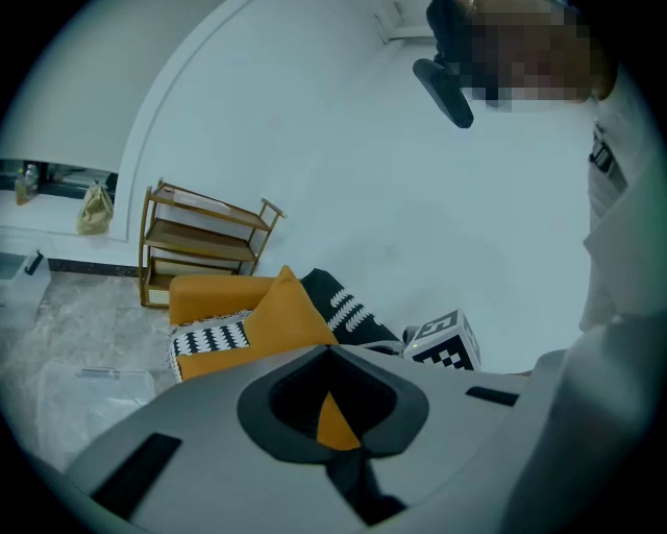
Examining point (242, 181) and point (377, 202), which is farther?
point (242, 181)

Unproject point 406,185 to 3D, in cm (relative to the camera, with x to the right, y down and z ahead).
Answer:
(35.6, -39.0, 65.5)

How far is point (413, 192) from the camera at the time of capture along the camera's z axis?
639 mm

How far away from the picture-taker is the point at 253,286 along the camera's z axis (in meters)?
0.608

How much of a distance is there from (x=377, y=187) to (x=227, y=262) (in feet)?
3.869

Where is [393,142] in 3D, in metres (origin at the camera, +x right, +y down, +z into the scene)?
(0.335, -0.681, 0.692)

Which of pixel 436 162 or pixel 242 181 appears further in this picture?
pixel 242 181

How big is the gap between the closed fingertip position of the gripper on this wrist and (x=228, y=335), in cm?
59.5

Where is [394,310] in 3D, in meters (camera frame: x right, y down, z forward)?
(0.277, 0.190, 0.657)

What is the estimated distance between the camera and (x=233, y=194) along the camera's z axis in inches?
34.69

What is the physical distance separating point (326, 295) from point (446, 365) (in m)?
0.662

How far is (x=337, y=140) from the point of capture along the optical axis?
2.940ft

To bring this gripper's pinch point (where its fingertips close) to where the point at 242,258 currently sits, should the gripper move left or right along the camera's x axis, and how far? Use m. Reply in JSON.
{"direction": "left", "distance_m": 0.564}

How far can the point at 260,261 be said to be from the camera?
1.160 meters

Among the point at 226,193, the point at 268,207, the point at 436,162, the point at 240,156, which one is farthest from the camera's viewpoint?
the point at 268,207

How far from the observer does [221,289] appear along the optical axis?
49.6 centimetres

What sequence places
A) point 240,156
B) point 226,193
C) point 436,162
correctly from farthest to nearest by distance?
point 226,193 → point 240,156 → point 436,162

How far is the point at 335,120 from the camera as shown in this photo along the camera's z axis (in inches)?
36.35

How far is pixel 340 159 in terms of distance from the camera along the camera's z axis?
0.870 m

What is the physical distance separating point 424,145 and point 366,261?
0.669 metres

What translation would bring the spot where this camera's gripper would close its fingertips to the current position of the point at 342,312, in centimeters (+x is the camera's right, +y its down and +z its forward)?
(4.1, 15.5, 59.9)

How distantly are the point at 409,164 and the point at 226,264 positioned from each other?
54.72 inches

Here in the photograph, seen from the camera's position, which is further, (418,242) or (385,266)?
(385,266)

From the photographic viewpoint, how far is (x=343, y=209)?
83.8 cm

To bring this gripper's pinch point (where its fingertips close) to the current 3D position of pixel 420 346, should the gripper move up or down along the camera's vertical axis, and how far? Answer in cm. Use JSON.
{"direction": "down", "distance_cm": 2.5}

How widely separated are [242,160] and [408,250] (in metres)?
1.070

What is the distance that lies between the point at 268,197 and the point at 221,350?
3.405 feet
